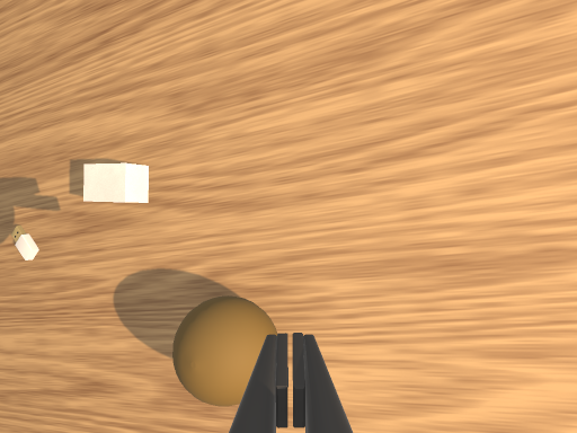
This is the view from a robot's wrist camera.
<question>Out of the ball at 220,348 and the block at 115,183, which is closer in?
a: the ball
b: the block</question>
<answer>a: the ball</answer>
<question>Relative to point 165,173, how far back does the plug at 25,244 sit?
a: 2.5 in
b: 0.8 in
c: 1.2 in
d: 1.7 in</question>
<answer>a: 2.5 in</answer>
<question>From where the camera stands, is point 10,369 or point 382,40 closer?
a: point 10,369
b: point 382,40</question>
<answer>b: point 382,40</answer>
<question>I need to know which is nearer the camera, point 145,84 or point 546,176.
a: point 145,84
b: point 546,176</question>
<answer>b: point 546,176</answer>
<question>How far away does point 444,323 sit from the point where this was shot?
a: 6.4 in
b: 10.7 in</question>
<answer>b: 10.7 in</answer>
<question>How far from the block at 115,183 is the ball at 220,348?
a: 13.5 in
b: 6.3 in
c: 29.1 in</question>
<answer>b: 6.3 in</answer>
